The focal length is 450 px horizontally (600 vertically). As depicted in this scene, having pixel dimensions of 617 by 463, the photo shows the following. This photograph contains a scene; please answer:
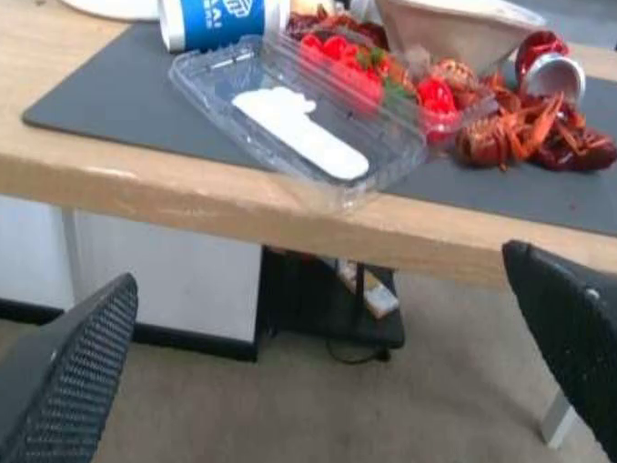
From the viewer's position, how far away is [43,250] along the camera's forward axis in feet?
3.378

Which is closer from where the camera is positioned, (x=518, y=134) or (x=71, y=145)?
(x=71, y=145)

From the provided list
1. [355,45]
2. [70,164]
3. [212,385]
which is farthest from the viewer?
[212,385]

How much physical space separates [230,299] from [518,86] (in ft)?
2.619

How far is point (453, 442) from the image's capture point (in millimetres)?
1109

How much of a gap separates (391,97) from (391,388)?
3.119 ft

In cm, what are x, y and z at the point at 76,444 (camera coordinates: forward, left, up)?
(8.7, 4.8, -3.3)

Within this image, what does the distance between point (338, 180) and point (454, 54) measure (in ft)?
0.760

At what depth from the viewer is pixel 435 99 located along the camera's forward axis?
0.353 m

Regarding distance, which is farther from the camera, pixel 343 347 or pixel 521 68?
pixel 343 347

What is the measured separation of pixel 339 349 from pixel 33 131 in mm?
1063

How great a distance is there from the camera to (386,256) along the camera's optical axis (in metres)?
0.262

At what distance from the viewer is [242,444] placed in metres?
0.989

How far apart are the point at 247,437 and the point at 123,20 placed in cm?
75.5

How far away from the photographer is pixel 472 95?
1.252 ft

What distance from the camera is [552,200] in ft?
1.033

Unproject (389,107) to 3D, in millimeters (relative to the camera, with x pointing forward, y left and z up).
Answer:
(334, -61, 69)

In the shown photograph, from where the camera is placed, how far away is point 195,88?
12.97 inches

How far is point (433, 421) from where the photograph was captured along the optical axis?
3.745 ft

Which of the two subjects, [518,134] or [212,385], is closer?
[518,134]

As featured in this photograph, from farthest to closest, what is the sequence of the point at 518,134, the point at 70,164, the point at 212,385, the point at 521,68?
the point at 212,385
the point at 521,68
the point at 518,134
the point at 70,164

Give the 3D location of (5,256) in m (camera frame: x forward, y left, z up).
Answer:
(1.035, 0.746, -0.046)

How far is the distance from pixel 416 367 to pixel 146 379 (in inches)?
28.83
